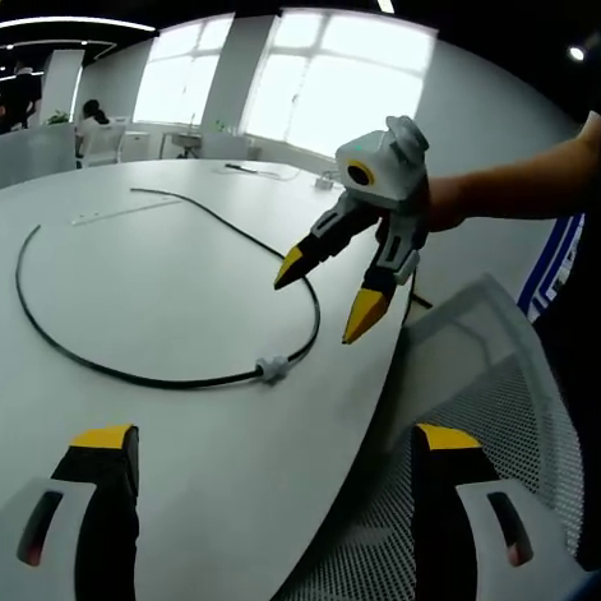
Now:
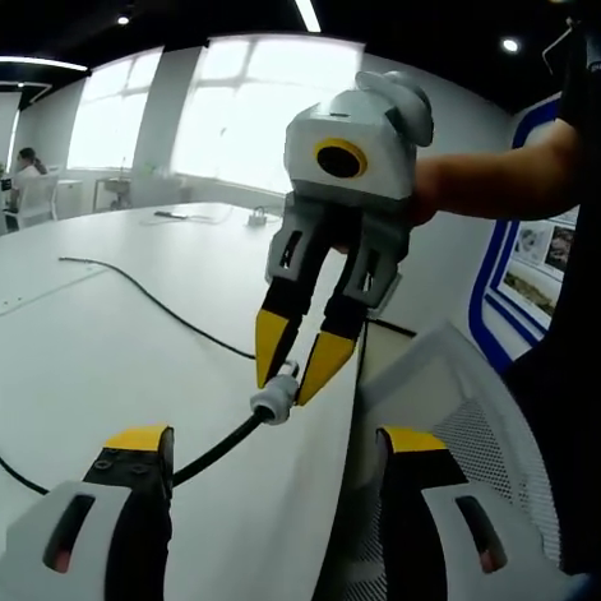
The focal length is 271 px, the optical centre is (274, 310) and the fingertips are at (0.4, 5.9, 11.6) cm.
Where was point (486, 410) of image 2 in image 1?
[524, 367]
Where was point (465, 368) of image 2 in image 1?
[506, 321]
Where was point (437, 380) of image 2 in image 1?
[477, 328]
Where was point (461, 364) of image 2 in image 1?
[503, 316]
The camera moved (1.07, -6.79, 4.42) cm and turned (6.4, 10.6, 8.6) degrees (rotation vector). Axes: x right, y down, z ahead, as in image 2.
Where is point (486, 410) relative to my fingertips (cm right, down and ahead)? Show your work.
Match in image 1: (524, 367)
Lens distortion: too large to triangulate
Depth by eye ≈ 18.8 cm
Right of the camera ≈ 20.5 cm
Down from the camera ≈ 9.6 cm
Offset = (right, down, depth) − fingertips = (20.5, 9.6, 18.8) − (0.4, 5.9, 11.6) = (20.1, 3.7, 7.2) cm
If I closed now, would that point be between the fingertips? no
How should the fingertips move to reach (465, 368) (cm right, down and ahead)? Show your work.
Match in image 1: (506, 321)
Lens distortion: too large to triangulate
Depth by eye ≈ 24.4 cm
Right of the camera ≈ 21.4 cm
Down from the camera ≈ 6.5 cm
Offset = (right, down, depth) − fingertips = (21.4, 6.5, 24.4) − (0.4, 5.9, 11.6) = (21.0, 0.6, 12.8) cm
If I closed now, would that point be between the fingertips? no
